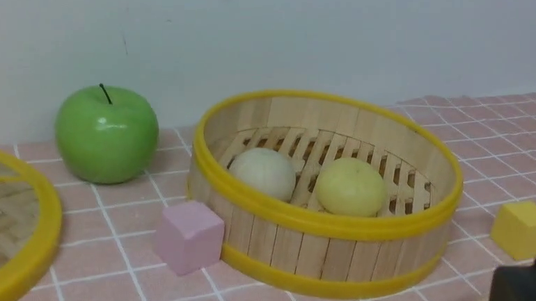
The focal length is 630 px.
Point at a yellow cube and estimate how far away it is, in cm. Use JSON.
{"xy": [524, 227], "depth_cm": 51.8}
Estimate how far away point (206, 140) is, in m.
0.506
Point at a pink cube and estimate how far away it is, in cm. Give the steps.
Pixel: (190, 227)
Edge pixels: (154, 246), (224, 228)
Size in pixels = sqrt((224 - 154)^2 + (246 - 228)^2) = 72 px
True size: about 5.2 cm
Distance from the camera = focal length * true size / size in pixels = 630 * 5.2 / 72 = 45.5 cm
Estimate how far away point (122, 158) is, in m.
0.487
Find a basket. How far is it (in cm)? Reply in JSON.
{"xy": [326, 255], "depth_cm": 42.3}
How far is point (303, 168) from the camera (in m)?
0.557
